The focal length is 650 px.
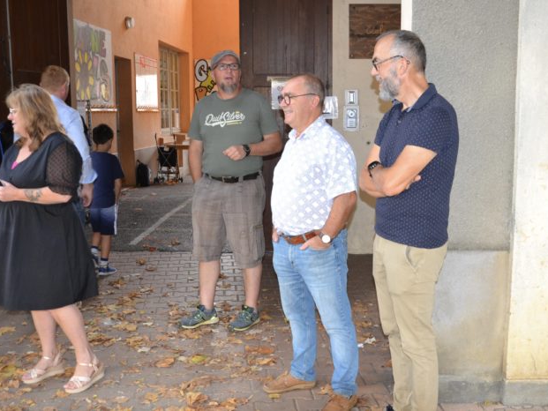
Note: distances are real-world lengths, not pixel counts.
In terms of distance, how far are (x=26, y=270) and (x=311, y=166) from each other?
187 cm

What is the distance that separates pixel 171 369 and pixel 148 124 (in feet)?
42.9

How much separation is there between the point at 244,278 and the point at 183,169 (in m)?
13.0

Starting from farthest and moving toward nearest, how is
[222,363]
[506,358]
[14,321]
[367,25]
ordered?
[367,25], [14,321], [222,363], [506,358]

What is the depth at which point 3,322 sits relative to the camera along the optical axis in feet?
18.3

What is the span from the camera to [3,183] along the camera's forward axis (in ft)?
12.9

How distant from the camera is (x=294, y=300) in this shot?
3.91 metres

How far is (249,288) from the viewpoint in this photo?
538 cm

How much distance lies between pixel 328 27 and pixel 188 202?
6397 mm

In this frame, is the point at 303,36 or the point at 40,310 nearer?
the point at 40,310

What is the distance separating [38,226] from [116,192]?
10.3 ft

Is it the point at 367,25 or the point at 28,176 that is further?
the point at 367,25

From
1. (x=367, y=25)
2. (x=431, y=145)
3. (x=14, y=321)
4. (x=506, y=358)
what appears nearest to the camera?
(x=431, y=145)

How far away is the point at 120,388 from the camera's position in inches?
167

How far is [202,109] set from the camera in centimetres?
523

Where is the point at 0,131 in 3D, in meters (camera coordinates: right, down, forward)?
(-2.38, -0.64, 5.61)

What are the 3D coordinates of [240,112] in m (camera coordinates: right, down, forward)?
(-0.27, -0.74, 5.14)

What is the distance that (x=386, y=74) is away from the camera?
3213mm

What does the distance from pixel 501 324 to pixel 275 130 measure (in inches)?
90.7

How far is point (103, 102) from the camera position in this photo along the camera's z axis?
44.8 ft

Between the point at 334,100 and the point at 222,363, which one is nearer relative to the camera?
the point at 222,363

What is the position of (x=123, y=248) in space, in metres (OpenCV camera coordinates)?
(-1.99, 0.56, 8.55)

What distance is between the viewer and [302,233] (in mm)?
3652
